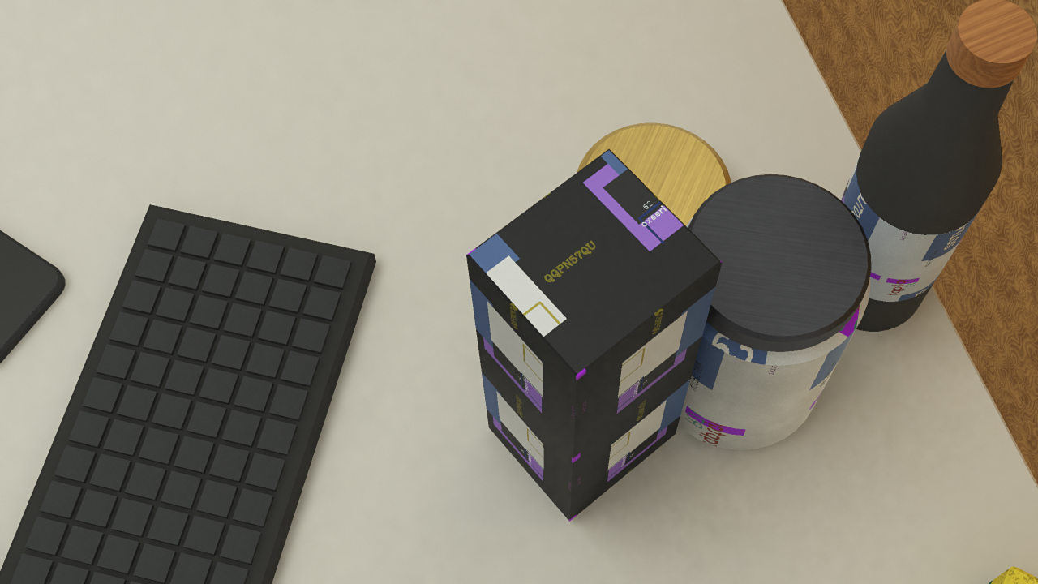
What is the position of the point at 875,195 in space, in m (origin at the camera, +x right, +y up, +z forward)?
(0.161, 0.044, 0.606)

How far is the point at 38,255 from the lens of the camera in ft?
2.442

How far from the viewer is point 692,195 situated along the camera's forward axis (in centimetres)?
71.1

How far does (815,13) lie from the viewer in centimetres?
105.5

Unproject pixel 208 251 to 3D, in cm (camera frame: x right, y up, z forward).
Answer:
(-16.8, 2.2, 72.4)

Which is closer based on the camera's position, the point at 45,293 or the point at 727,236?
the point at 727,236

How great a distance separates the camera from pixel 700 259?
50.5 cm

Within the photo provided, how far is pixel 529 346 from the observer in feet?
1.694

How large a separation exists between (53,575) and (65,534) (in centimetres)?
2.0

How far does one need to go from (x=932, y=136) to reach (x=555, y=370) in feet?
0.640

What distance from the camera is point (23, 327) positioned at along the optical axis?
28.29 inches

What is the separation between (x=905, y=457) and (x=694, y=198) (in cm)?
17.2

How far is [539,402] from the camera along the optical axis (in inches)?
22.16

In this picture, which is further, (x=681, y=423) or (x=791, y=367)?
(x=681, y=423)

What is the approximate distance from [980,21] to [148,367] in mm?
436

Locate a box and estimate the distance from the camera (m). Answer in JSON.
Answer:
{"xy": [589, 329], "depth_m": 0.494}

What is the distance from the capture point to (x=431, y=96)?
781 mm

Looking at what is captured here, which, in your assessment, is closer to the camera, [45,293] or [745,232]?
[745,232]
